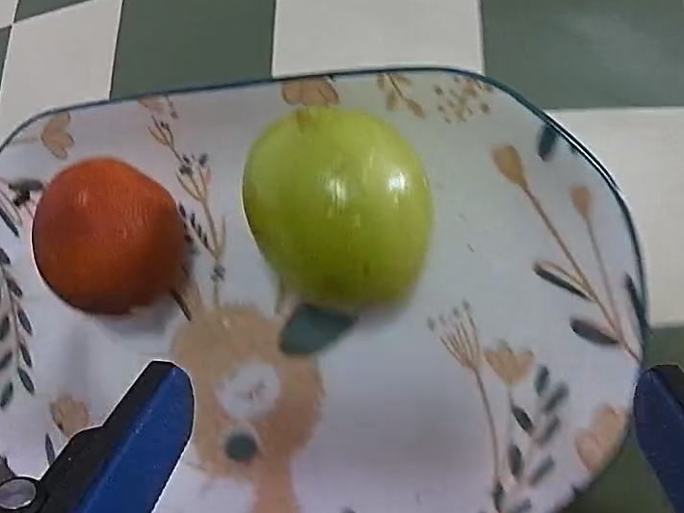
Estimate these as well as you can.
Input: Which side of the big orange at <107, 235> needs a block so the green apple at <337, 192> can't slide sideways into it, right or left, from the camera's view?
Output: right
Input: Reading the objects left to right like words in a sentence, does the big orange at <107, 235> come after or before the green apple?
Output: before
